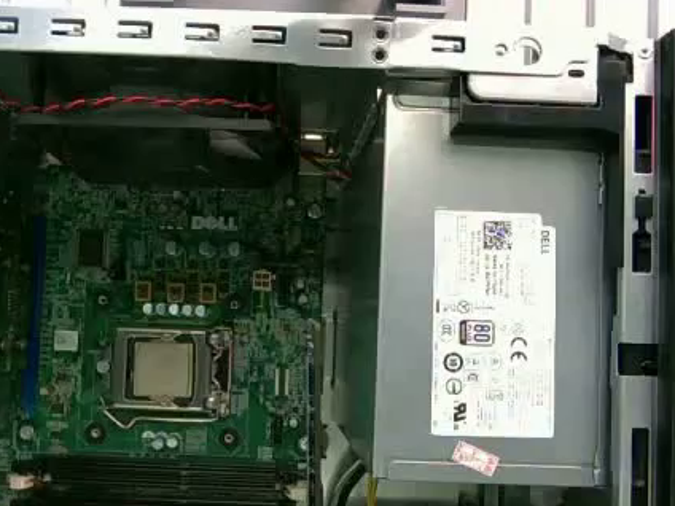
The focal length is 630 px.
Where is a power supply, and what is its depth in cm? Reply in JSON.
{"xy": [492, 182], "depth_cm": 22.1}
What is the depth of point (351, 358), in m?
0.292
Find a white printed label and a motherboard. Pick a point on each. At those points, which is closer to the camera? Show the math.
White printed label: pixel (495, 325), depth ≈ 21.8 cm
Motherboard: pixel (163, 277), depth ≈ 35.8 cm
Depths: 21.8 < 35.8
Answer: white printed label
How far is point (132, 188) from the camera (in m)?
0.361
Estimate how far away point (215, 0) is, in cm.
37.0
